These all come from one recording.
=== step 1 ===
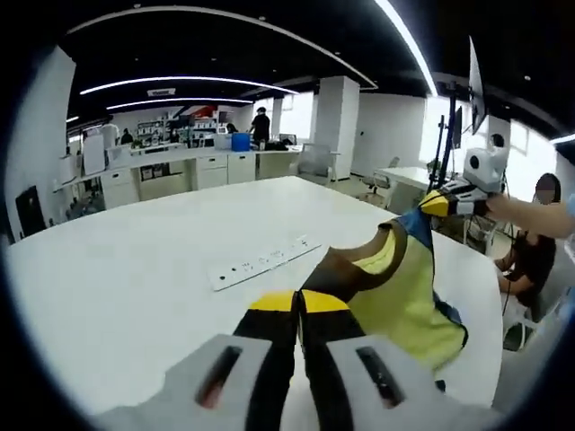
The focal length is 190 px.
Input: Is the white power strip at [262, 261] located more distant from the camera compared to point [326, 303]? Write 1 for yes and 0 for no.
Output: 1
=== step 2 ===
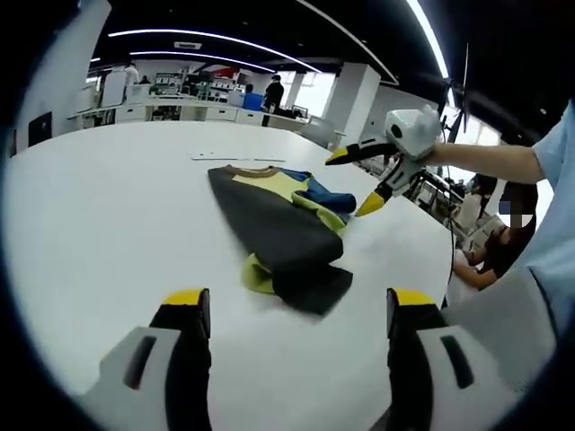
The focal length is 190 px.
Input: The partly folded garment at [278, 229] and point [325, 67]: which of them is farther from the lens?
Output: point [325, 67]
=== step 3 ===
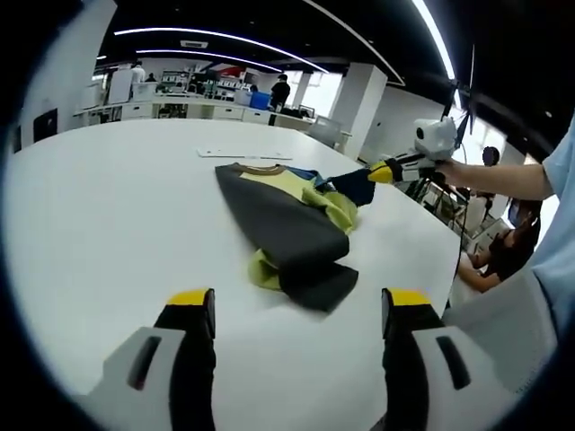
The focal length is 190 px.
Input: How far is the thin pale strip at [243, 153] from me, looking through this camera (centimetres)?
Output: about 51.6 cm
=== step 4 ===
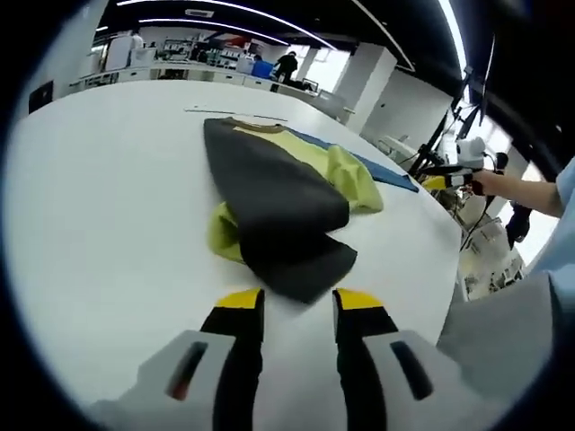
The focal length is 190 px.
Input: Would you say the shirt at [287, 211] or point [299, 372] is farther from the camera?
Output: the shirt at [287, 211]
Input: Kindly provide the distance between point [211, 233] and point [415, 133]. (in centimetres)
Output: about 505.8 cm
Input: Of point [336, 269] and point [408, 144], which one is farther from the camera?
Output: point [408, 144]
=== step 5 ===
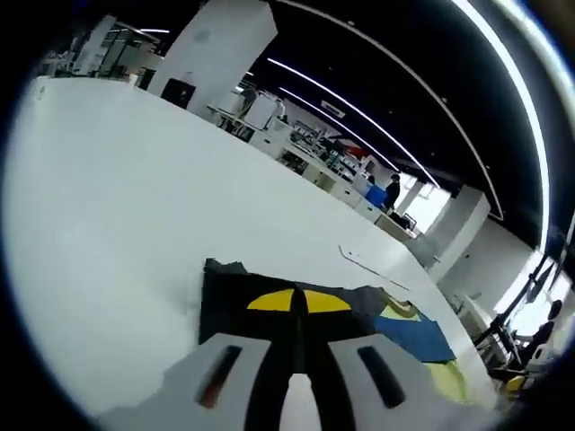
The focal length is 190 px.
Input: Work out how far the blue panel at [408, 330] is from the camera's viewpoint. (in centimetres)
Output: about 26.2 cm
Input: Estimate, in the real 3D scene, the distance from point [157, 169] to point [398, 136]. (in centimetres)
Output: about 537.0 cm
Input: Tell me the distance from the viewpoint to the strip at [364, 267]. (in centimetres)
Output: about 42.4 cm
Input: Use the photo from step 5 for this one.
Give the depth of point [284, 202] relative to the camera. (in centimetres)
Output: about 49.1 cm
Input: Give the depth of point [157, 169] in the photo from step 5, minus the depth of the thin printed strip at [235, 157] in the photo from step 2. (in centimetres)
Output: -23.9 cm
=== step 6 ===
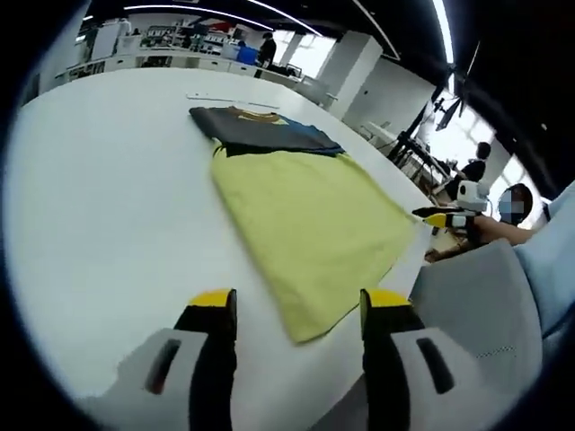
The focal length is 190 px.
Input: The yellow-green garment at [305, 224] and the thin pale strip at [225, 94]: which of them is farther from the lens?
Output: the thin pale strip
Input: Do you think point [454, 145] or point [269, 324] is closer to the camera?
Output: point [269, 324]
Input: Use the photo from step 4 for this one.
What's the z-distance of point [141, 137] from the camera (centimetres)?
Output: about 20.2 cm
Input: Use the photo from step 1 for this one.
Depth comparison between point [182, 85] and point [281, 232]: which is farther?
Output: point [182, 85]
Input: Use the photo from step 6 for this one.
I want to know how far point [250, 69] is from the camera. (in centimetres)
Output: about 188.7 cm
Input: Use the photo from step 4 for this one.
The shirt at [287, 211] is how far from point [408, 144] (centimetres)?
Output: about 497.5 cm
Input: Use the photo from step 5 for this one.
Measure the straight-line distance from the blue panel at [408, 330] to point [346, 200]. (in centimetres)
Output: about 215.8 cm
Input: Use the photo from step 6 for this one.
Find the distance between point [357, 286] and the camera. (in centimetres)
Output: about 18.3 cm
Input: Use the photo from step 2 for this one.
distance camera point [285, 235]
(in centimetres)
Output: about 23.5 cm
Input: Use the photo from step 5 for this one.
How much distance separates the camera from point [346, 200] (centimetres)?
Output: about 234.9 cm
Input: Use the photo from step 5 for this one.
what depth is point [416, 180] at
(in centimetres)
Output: about 553.9 cm
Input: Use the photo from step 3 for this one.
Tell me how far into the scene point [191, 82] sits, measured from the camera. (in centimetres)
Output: about 405.5 cm
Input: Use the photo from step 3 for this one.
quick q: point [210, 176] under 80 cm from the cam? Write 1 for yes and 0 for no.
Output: 1
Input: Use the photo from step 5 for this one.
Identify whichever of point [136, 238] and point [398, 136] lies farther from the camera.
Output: point [398, 136]
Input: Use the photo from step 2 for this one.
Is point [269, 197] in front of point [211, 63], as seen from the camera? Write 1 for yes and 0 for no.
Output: 1
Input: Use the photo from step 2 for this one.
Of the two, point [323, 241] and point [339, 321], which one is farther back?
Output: point [323, 241]
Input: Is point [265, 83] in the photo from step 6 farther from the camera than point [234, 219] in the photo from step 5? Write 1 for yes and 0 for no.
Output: 1
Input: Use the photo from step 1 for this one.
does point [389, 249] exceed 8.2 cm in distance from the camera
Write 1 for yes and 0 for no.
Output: 1
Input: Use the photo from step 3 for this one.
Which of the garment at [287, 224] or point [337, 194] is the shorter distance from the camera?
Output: the garment at [287, 224]
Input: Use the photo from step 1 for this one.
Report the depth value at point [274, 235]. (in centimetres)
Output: about 51.5 cm
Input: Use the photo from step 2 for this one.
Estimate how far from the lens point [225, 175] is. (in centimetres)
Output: about 38.2 cm
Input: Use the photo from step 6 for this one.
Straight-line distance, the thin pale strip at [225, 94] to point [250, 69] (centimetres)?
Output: about 209.2 cm
